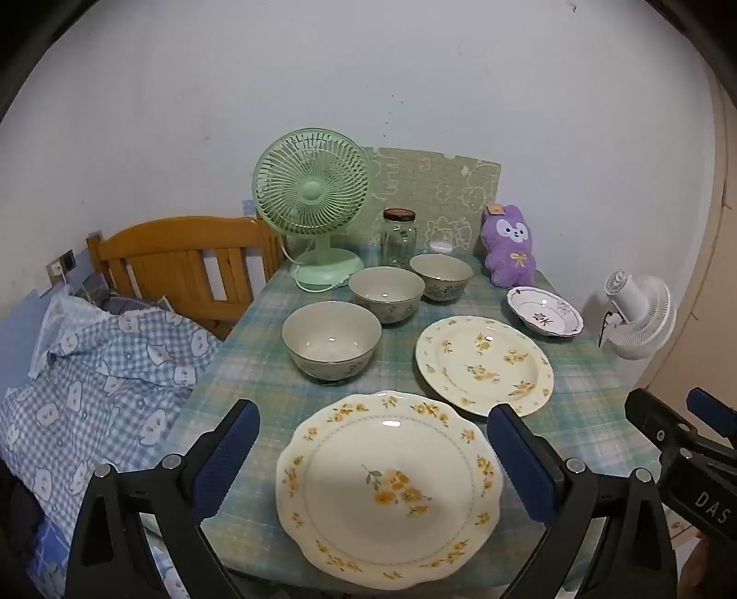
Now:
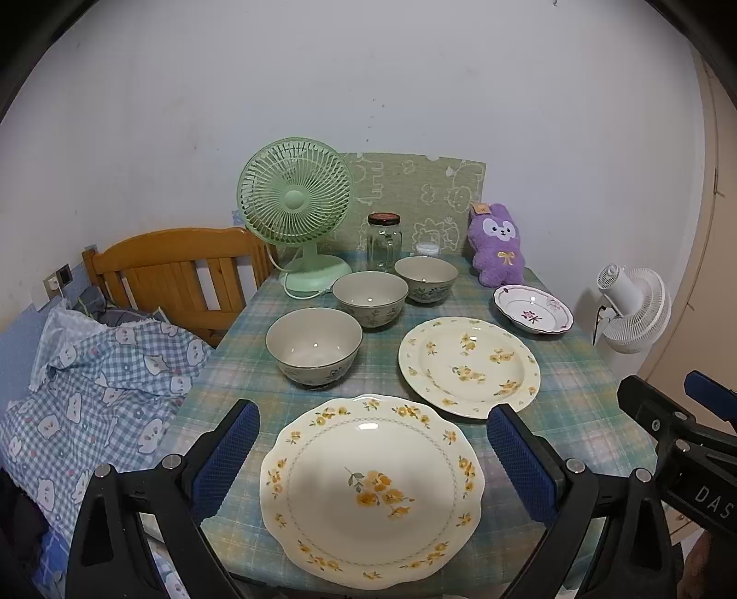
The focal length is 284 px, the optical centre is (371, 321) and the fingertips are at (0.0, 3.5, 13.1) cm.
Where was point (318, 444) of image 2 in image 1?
[335, 441]
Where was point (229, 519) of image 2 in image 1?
[240, 518]
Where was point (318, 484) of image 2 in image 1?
[335, 481]
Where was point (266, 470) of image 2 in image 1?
[282, 468]
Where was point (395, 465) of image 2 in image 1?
[413, 463]
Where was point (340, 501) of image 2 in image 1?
[357, 499]
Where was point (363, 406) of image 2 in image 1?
[381, 402]
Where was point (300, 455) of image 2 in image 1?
[317, 452]
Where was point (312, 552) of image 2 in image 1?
[330, 552]
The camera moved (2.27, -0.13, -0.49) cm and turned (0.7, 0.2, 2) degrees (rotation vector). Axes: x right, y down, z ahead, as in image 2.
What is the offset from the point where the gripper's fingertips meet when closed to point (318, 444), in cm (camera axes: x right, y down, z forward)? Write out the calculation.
In image 1: (335, 441)
Lens distortion: too large to triangulate
Depth by eye ≈ 28.2 cm
Right of the camera ≈ -5.7 cm
Down from the camera ≈ 13.3 cm
From the fingertips = (right, down, depth) - fingertips = (-5.7, 13.3, 28.2) - (0.0, 3.5, 13.1) = (-5.7, 9.8, 15.1) cm
Would closing now pinch that exact spot? no
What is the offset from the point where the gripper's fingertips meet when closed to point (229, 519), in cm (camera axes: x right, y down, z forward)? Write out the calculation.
In image 1: (240, 518)
Lens distortion: too large to triangulate
Depth by eye ≈ 20.8 cm
Right of the camera ≈ -14.5 cm
Down from the camera ≈ 20.1 cm
From the fingertips = (right, down, depth) - fingertips = (-14.5, 20.1, 20.8) - (0.0, 3.5, 13.1) = (-14.5, 16.6, 7.7) cm
Would closing now pinch that exact spot? no
